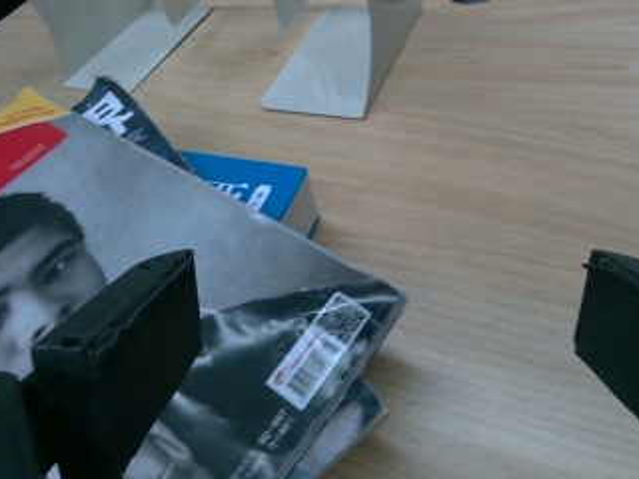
Depth of the top magazine at (228, 248) from the viewer? No need to be exact.
Answer:
17 cm
Can you see whether the spot at pixel (256, 406) or the spot at pixel (298, 126) is farther from the camera?
Answer:
the spot at pixel (298, 126)
Looking from the camera, how much further away is the spot at pixel (290, 116) than the barcode at (320, 350)? No need to be exact.
Answer:
16 cm
How much is the distance from the barcode at (320, 350) to the top magazine at (228, 248)? No need to be exact.
Answer:
6 cm
Tell me how far into the scene the spot at pixel (480, 238) sits, measured from the camera. No need to be exact.
Answer:
21 cm
Please report the distance between the lens and the spot at pixel (350, 142). No need to be exact.
Answer:
27 cm
